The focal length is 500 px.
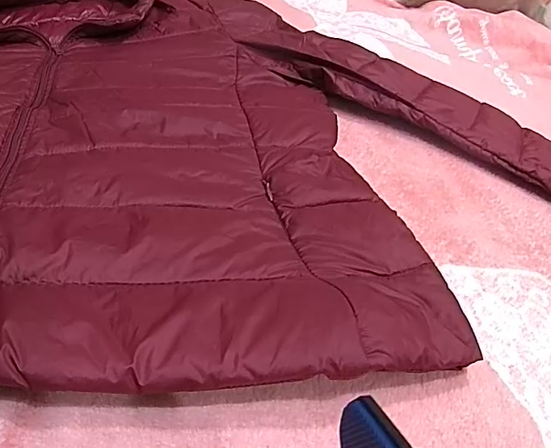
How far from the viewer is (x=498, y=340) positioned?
10.74 inches

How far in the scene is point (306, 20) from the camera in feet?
2.133

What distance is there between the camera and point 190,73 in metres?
0.443

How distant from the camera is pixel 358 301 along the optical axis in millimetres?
233

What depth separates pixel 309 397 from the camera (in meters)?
0.222

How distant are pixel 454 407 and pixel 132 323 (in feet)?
0.544

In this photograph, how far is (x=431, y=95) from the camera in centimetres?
50.4

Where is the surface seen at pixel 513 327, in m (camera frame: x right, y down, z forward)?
(0.154, 0.059, 0.283)

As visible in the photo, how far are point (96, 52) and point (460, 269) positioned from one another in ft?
1.319

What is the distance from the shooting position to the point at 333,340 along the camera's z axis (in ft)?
0.685

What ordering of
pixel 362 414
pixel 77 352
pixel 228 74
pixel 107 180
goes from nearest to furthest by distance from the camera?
pixel 362 414
pixel 77 352
pixel 107 180
pixel 228 74

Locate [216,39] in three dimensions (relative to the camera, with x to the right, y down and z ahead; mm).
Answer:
(-55, -196, 501)

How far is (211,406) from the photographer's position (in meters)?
0.210

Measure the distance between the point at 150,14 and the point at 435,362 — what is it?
0.491 metres

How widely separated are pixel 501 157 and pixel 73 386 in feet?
1.258

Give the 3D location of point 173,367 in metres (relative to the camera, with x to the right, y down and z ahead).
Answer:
(-0.040, 0.057, 0.190)

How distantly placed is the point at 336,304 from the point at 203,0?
1.537 feet

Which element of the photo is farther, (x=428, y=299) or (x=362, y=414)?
(x=428, y=299)

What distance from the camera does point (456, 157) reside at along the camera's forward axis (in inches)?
16.81

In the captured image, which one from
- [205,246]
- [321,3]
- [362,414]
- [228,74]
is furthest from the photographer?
[321,3]

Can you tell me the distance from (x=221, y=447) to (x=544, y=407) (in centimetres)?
18.6

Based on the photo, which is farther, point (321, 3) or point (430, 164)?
point (321, 3)

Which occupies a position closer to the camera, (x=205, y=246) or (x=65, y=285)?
(x=65, y=285)
